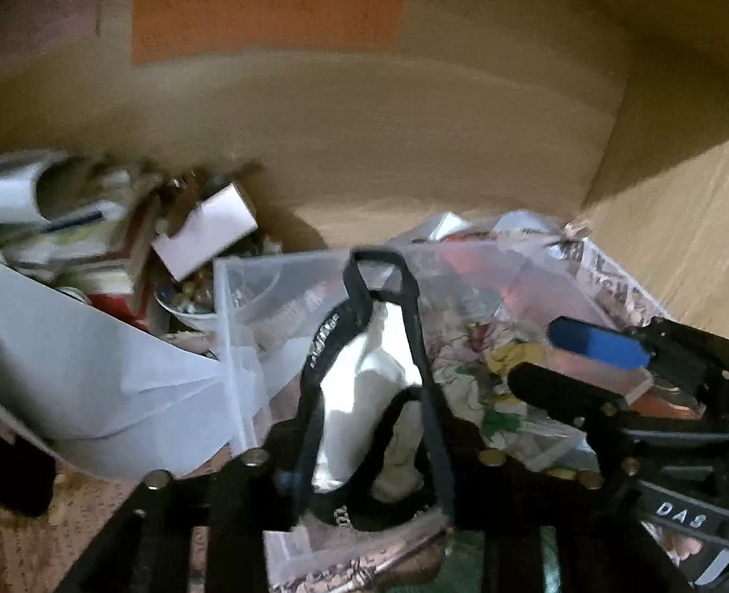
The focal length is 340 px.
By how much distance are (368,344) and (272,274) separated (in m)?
0.074

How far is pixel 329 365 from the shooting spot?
0.170m

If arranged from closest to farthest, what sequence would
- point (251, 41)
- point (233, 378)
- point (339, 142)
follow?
point (233, 378) → point (251, 41) → point (339, 142)

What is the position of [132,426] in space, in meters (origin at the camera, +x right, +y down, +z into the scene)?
(-0.150, 0.081, 0.166)

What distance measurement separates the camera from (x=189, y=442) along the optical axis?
0.173 m

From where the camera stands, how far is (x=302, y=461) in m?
0.082

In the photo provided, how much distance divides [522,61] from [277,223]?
28.6 cm

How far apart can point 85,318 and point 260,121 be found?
0.190 metres

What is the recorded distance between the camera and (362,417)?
0.160 m

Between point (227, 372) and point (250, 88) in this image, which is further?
point (250, 88)

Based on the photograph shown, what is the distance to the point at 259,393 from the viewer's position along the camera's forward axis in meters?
0.202

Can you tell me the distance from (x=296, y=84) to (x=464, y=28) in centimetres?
15.1

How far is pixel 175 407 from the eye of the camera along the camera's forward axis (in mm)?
187

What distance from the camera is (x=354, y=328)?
0.174m

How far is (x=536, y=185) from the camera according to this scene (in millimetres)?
354

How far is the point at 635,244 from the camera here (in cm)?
32.0

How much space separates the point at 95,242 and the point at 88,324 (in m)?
0.052

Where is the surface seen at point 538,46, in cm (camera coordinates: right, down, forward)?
(16.6, -24.7, 22.6)

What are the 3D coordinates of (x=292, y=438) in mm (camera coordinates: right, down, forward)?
(-21, 41, 90)

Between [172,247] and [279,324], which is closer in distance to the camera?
[172,247]

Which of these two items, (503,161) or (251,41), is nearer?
(251,41)

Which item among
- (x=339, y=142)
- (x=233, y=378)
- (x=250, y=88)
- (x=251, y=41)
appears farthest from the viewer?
(x=339, y=142)

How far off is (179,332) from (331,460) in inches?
5.93
